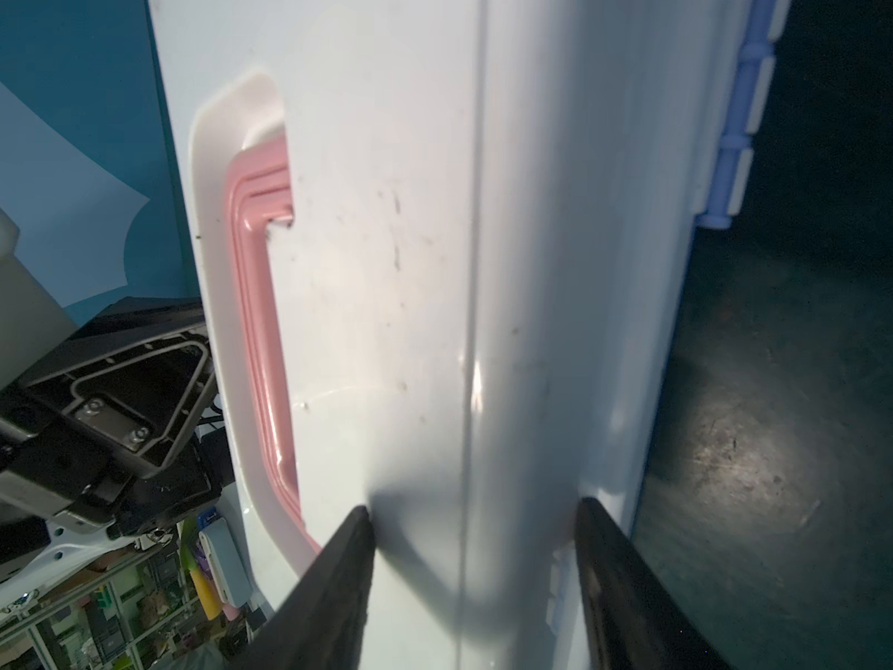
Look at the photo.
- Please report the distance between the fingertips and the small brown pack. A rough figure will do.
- The camera can't see the small brown pack from here.
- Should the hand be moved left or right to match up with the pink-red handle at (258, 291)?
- left
